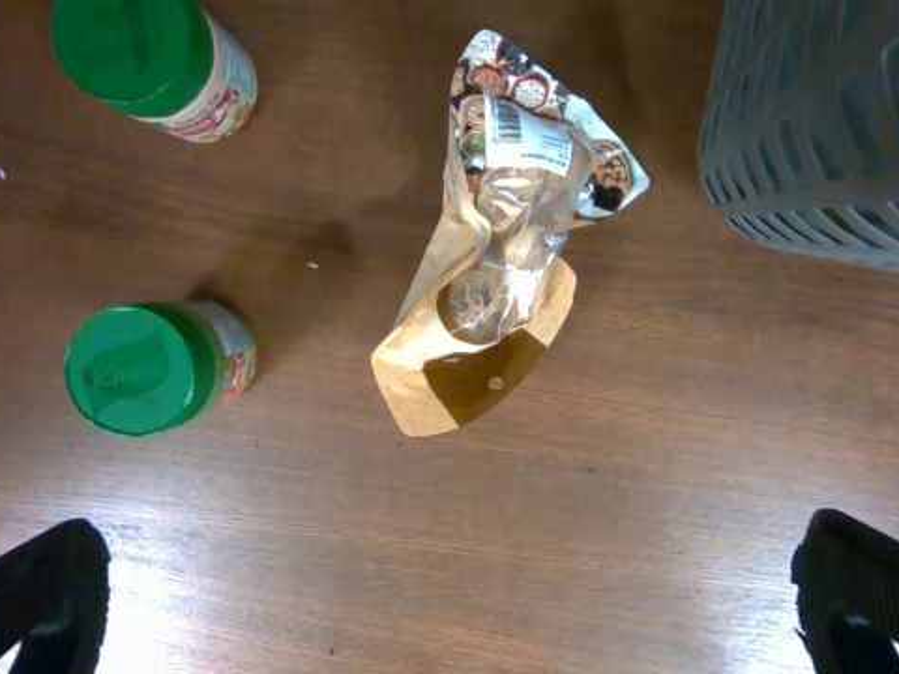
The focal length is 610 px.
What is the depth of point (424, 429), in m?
0.298
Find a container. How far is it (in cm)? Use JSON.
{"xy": [152, 57], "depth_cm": 27.6}
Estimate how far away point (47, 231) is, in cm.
37.3
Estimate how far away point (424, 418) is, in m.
0.304
